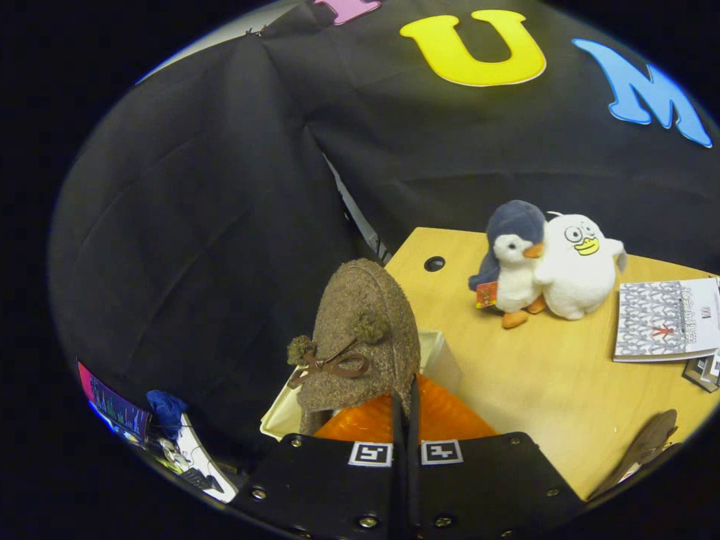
Operator: Of the spot at pixel (x=247, y=376) and the spot at pixel (x=559, y=191), which sits deeper in the scene?
Robot: The spot at pixel (x=247, y=376)
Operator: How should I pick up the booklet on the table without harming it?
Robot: Hold it gently and avoid bending the pages
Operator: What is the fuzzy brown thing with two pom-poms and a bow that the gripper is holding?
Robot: A brown woolly hat
Operator: distance camera the spot at pixel (x=355, y=103)
Answer in meters. Roughly is fine.
Robot: About 0.61 meters
Operator: Identify whichever of the spot near (x=361, y=341) and the wooden table near (x=564, y=375) lies farther from the camera.
Robot: The wooden table
Operator: Which sits further from the lens, the spot at pixel (x=263, y=312) or the storage box near (x=445, y=356)?
Robot: The spot at pixel (x=263, y=312)
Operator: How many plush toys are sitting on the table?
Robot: Two
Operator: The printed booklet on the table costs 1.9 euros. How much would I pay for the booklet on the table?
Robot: The booklet costs 1.9 euros.
